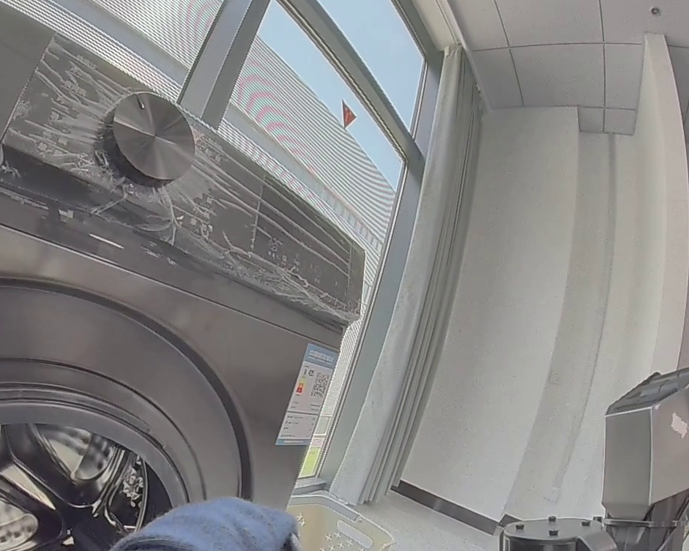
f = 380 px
Seen from the camera, of point (235, 171) and point (452, 320) the further one is point (452, 320).
The distance from the camera to point (457, 320) is 2.444 meters.
The distance from point (457, 320) to point (74, 514) is 2.322 meters.
Between point (550, 85) and point (154, 496), the nearer to the camera turns out to be point (154, 496).
Point (74, 514) has a depth from the camera of 0.416 meters.
